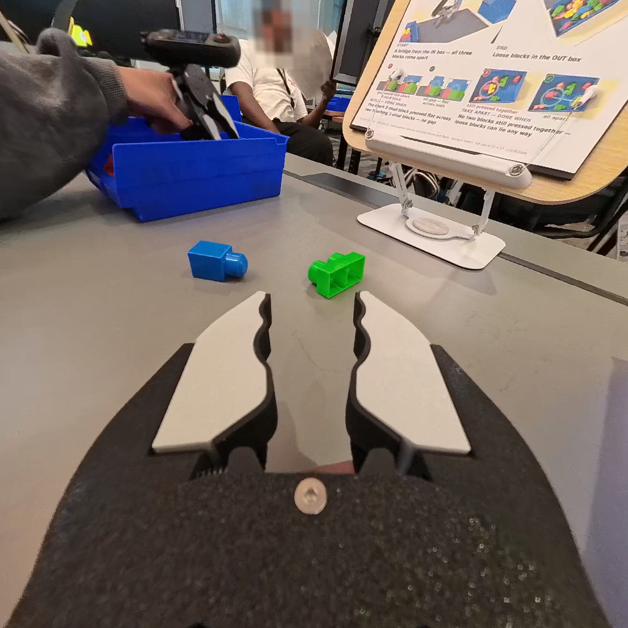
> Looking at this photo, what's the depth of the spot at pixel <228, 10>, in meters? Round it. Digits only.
4.07
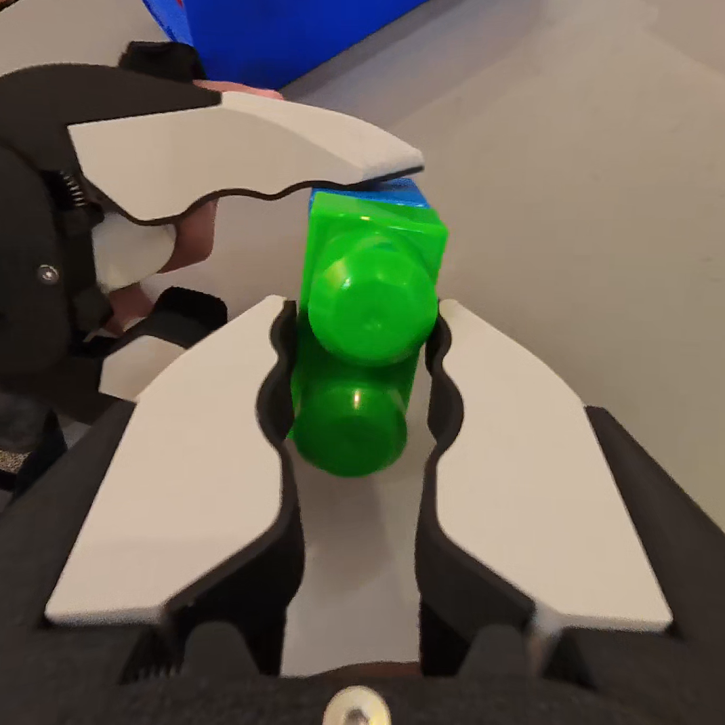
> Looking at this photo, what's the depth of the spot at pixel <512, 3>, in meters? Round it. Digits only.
0.37
